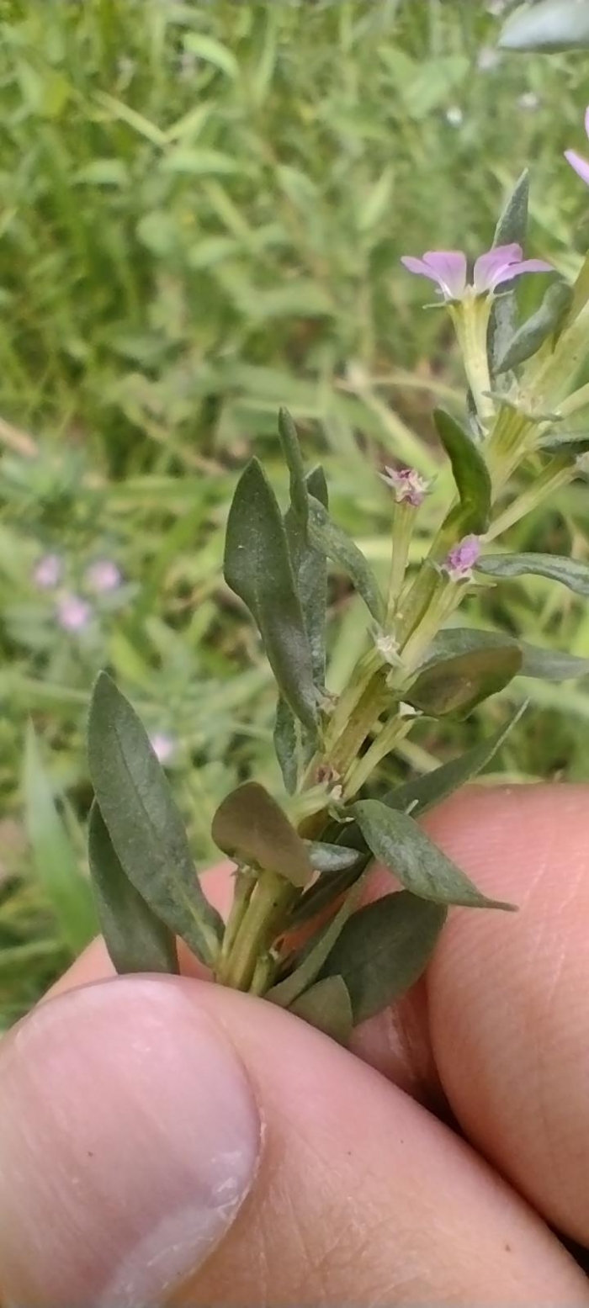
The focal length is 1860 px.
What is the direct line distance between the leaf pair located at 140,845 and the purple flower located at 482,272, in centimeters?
3.9 centimeters
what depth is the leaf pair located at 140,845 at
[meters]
0.112 meters
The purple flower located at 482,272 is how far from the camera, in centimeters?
9.9 centimeters
